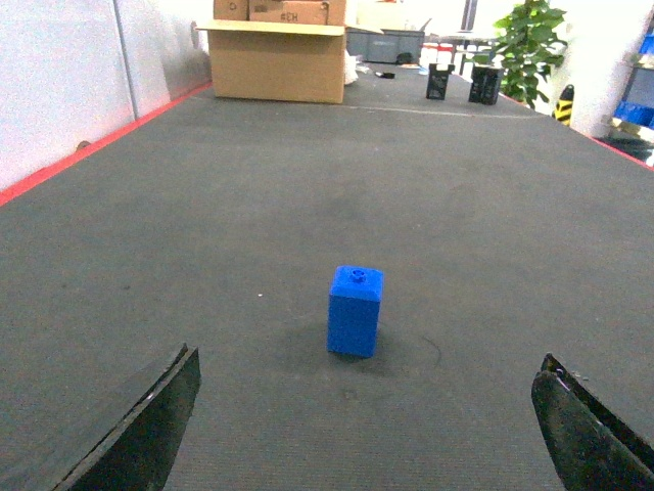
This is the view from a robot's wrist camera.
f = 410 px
What is the distance between the camera and pixel column 598, row 367, in millimetres?
Approximately 388 millimeters
If I'm looking through this camera, how far away is pixel column 265, row 261, in millimetres?
Approximately 524 millimeters
Tell me how far into the scene pixel column 370, row 423 sits, measured from the camera. Measure in millimetres.
Approximately 324 millimeters
dist pixel column 502, row 211 to pixel column 545, row 335, in millimetres?
Approximately 330 millimeters
How far into the scene is pixel column 278, row 155, counting from the camera, in millimetres?
Approximately 907 millimeters
For this image, is the camera closer to pixel column 502, row 211 or not, when compared with pixel column 165, row 89? (Y/N)
Y
Estimate the camera's range to pixel column 545, row 335. Measure in millimetres.
Approximately 424 millimeters
